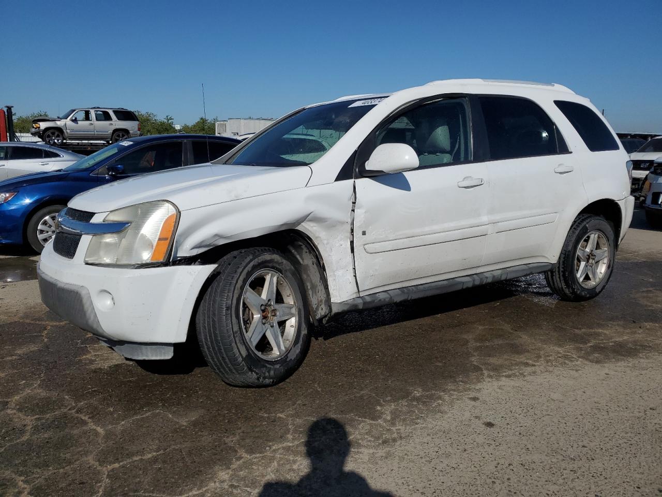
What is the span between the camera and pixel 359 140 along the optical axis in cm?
382

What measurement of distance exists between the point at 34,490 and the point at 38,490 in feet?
0.05

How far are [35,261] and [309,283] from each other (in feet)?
17.3

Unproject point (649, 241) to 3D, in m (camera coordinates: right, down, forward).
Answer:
(4.89, -0.11, 9.09)

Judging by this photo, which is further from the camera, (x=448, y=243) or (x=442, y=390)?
(x=448, y=243)

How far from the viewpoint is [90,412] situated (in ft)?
10.5

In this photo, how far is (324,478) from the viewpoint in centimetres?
257

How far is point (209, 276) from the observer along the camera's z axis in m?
3.24

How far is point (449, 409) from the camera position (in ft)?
10.5

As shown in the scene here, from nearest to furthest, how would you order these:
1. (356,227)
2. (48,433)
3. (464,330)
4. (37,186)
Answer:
(48,433) → (356,227) → (464,330) → (37,186)

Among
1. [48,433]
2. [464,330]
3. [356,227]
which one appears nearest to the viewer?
[48,433]

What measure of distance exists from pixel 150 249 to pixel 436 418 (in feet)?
5.69

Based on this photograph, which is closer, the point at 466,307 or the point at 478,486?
the point at 478,486

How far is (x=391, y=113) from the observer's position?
4.01 meters

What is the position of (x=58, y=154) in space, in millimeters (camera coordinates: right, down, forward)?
(-5155, -1783, 11195)

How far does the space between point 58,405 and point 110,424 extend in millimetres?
434

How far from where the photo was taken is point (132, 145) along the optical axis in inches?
307

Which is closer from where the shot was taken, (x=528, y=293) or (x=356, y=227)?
(x=356, y=227)

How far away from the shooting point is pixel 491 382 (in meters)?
3.59

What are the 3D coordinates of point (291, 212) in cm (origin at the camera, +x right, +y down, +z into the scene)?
(-23, -21, 346)

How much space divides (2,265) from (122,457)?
5.55 meters

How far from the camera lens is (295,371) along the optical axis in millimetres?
3730

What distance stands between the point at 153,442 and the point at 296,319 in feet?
3.57
